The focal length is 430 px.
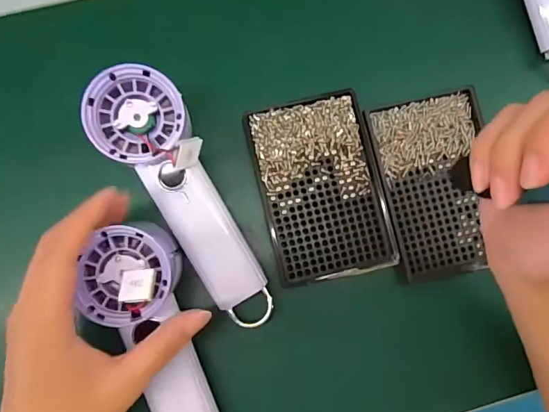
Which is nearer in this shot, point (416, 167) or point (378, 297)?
point (416, 167)

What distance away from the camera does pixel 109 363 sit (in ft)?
0.814

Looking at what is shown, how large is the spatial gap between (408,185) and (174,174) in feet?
0.581

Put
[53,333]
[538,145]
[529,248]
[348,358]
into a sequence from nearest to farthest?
[538,145]
[529,248]
[53,333]
[348,358]

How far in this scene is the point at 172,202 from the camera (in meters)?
0.303

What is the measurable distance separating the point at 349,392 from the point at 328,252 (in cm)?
27.1

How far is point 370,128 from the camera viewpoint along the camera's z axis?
32.8 cm

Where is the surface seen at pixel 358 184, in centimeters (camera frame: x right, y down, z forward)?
(6.5, -1.7, 33.1)

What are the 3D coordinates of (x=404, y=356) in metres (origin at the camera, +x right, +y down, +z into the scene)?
(0.157, 0.182, 0.512)

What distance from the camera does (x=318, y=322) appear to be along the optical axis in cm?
53.0

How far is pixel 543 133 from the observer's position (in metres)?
0.182

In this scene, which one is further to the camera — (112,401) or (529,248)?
(112,401)

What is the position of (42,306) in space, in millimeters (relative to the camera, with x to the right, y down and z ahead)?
(-130, 56, 246)

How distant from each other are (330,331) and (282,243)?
249mm

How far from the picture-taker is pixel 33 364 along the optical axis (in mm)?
246

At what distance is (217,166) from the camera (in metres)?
0.566

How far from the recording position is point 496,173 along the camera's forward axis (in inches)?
8.02

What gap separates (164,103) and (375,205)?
0.557 feet

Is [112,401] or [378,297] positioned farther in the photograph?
[378,297]

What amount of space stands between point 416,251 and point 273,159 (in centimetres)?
13.1

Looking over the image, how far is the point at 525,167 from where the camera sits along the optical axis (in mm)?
188

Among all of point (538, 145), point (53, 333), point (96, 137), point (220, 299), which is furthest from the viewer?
point (220, 299)

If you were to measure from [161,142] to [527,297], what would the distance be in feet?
0.805
